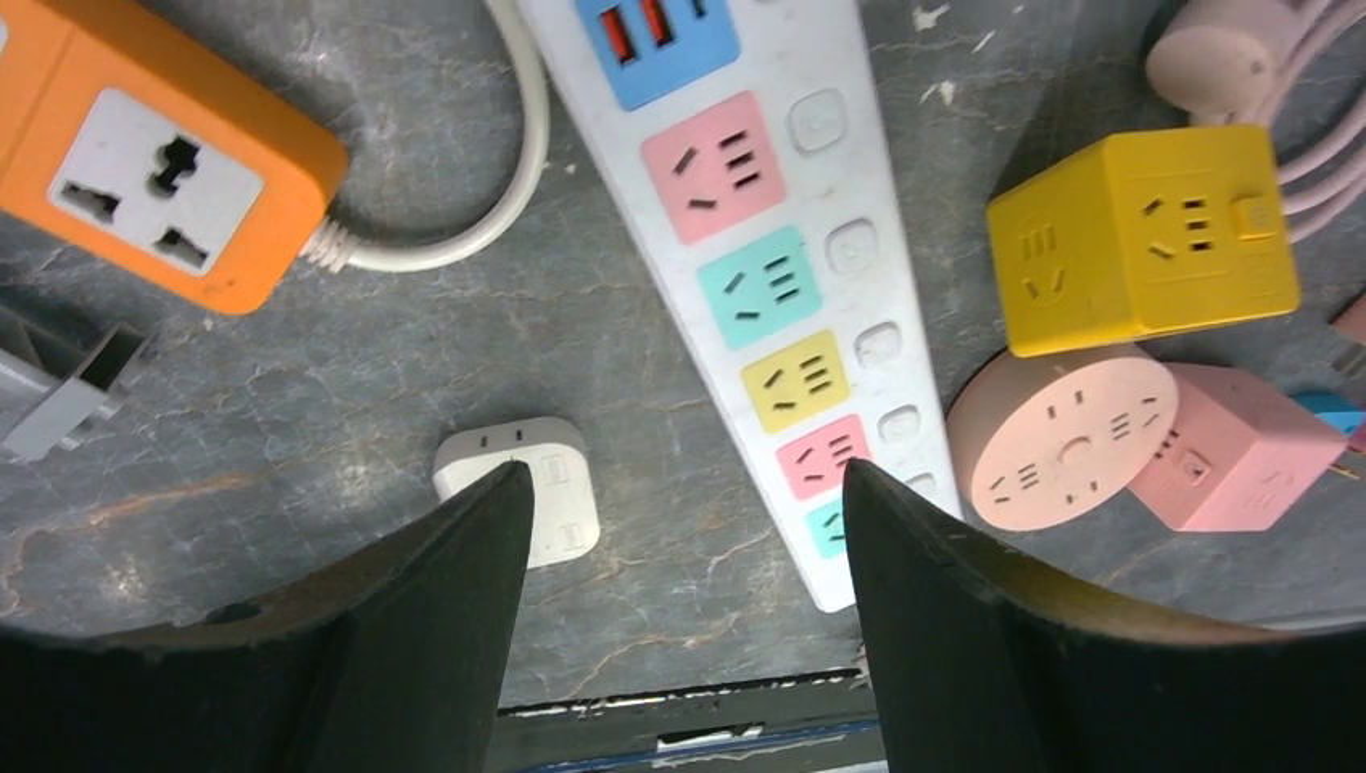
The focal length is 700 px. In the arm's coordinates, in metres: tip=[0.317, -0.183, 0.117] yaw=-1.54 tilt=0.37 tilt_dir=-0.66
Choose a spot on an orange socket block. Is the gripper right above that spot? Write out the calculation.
Orange socket block: at (153, 153)
Going straight down, the gripper lands at: (608, 271)
Error right in the picture ≈ -0.104 m
Error up in the picture ≈ 0.056 m
Picture right, in the arm's axes = (cos(yaw), sin(yaw)) = (cos(-1.54), sin(-1.54)) = (0.031, -1.000)
Picture up, in the arm's axes = (-sin(yaw), cos(yaw)) = (1.000, 0.031)
Move = error right × picture right + error up × picture up = -0.104 × (0.031, -1.000) + 0.056 × (1.000, 0.031) = (0.053, 0.106) m
Target = tip + move = (0.317, -0.183) + (0.053, 0.106) = (0.370, -0.077) m
Distance to move = √(0.053² + 0.106²) = 0.119 m
Lined up (within 0.02 m)? 0.119 ≥ 0.02, so no
